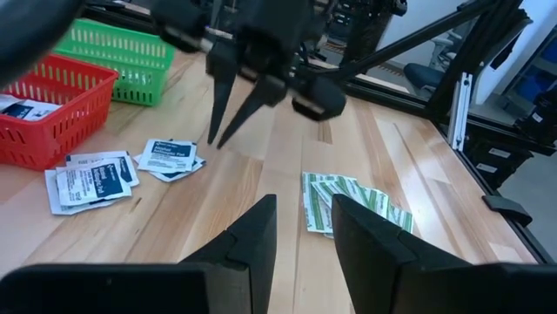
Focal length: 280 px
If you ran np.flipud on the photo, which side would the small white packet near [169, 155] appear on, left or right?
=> left
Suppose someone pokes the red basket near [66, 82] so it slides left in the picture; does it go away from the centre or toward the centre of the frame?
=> away from the centre
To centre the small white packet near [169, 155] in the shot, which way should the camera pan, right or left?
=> left
